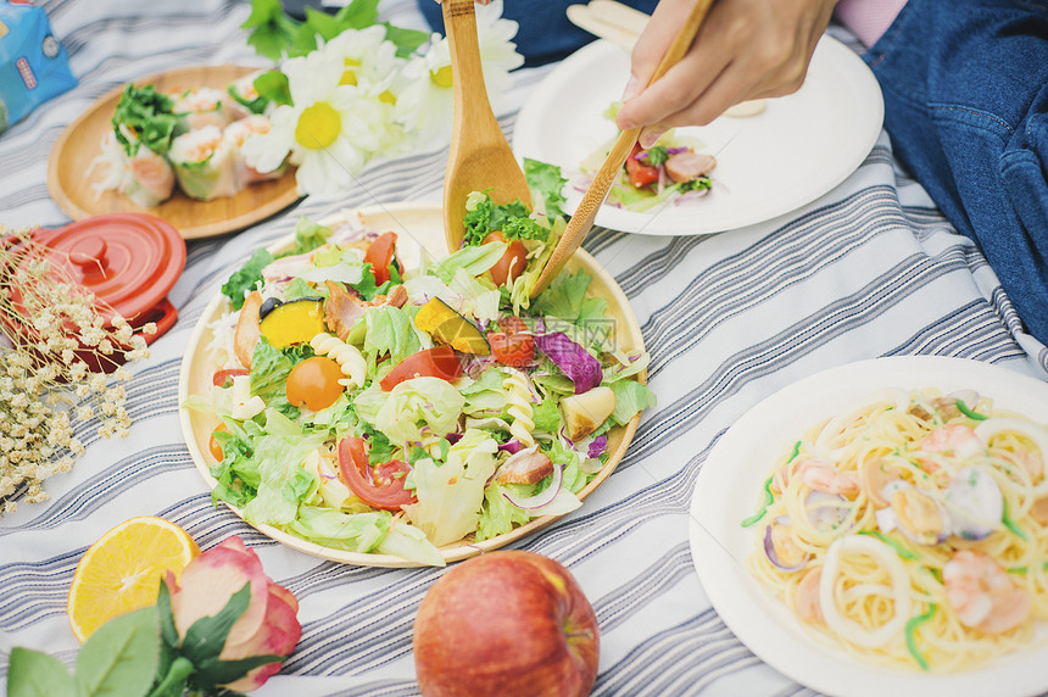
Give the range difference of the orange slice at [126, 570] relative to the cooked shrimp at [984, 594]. Roughly 3.0 inches farther from the camera.
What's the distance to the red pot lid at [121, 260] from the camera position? Somewhere near 21.9 inches.
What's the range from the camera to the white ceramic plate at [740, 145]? It's 22.7 inches away.
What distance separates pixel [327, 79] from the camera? Maybe 23.0 inches.
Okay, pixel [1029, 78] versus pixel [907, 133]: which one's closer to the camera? Pixel [1029, 78].
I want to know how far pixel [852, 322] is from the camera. Approximately 20.0 inches.
